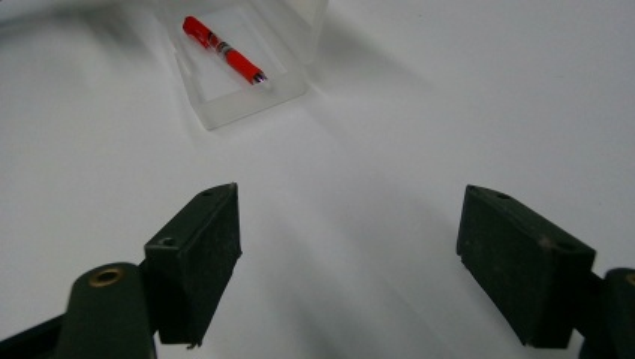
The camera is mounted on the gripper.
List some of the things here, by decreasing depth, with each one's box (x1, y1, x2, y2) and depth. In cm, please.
- red pen: [183, 16, 268, 84], 26.7 cm
- clear plastic tray: [157, 0, 328, 130], 25.8 cm

